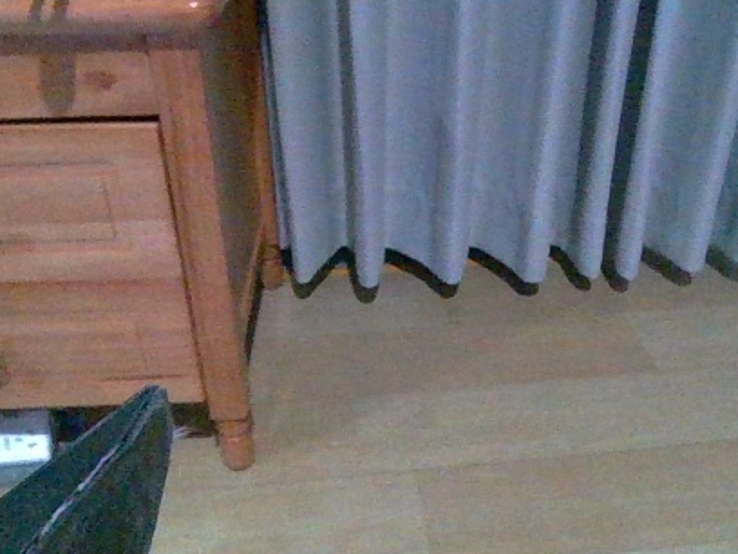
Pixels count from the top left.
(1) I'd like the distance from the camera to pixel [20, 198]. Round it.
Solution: around 24 in
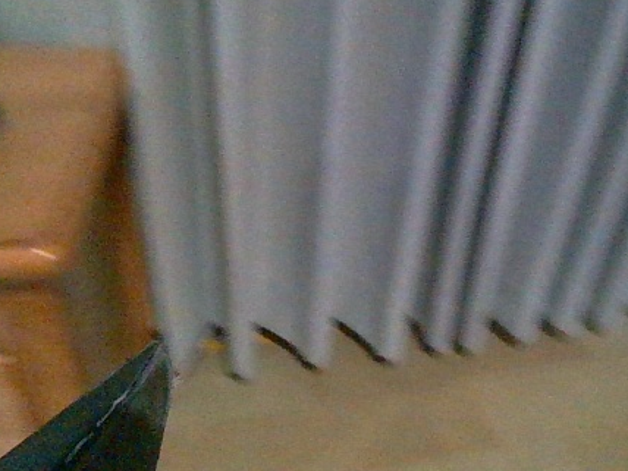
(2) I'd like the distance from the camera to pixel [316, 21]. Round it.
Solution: around 27 in
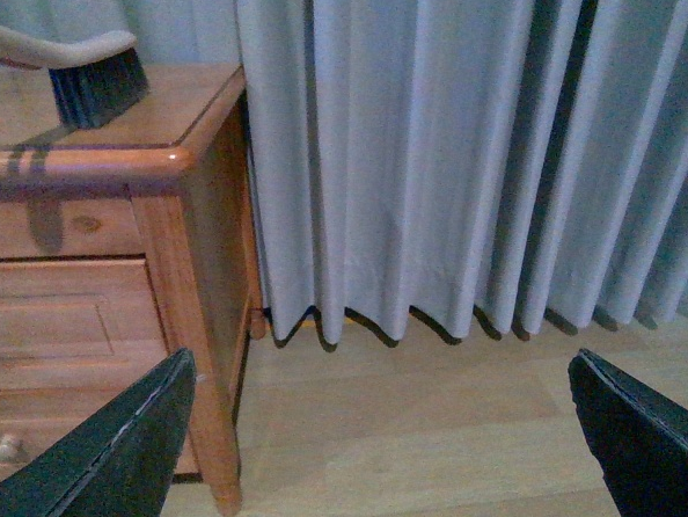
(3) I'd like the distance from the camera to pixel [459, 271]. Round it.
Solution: around 32 in
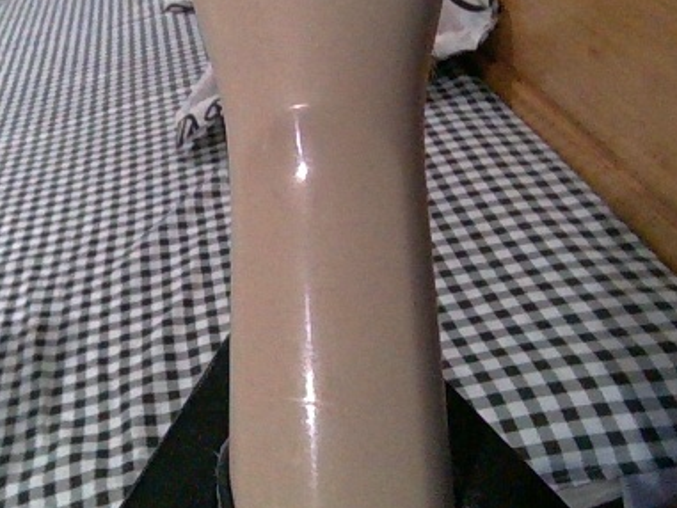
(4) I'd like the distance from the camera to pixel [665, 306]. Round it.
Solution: around 22 in
